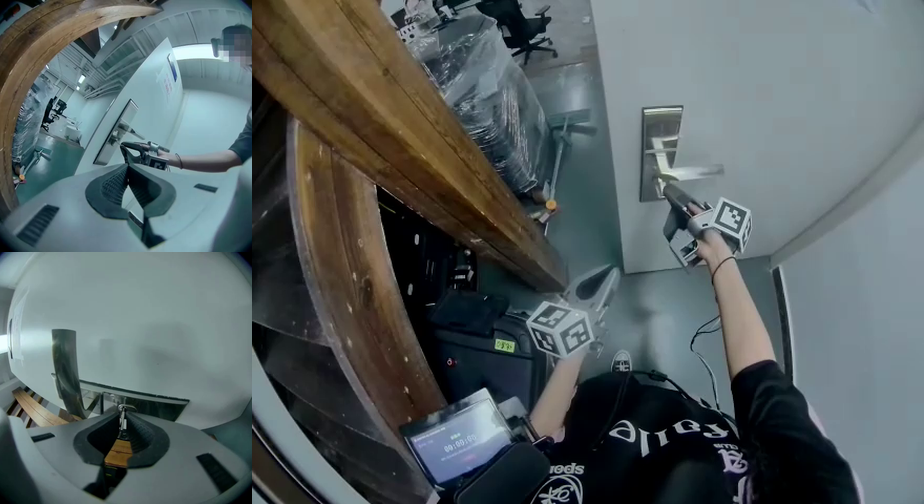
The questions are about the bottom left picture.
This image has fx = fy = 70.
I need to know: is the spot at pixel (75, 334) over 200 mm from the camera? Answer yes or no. No
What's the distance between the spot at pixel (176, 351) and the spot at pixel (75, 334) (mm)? 152 mm or so.
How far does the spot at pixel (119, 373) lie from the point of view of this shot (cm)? Estimated at 12.3 cm.
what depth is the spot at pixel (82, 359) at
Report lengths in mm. 120 mm or so.
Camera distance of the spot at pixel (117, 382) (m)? 0.129 m.
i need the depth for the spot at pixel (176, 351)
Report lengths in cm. Estimated at 10.1 cm.
